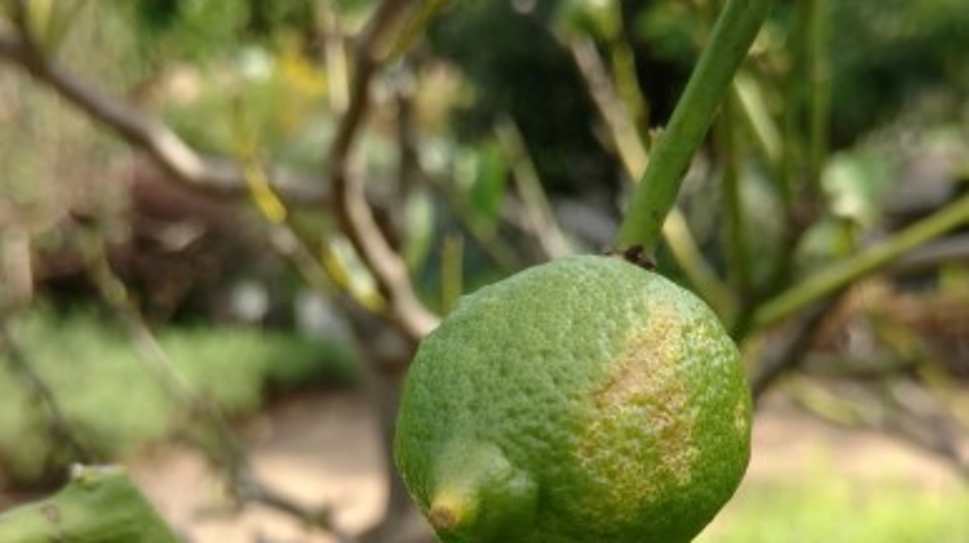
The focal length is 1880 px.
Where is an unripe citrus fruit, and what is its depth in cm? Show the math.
Location: (574, 424)
Edges: (411, 491), (737, 356)
Apparent size = √((737 − 411)² + (491 − 356)²) = 353 px
Actual size ≈ 4.5 cm
Distance from the camera = focal length × actual size / apparent size = 1880 × 4.5 / 353 = 24.0 cm
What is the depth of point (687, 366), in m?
0.241
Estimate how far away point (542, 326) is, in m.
0.238
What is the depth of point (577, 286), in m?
0.238
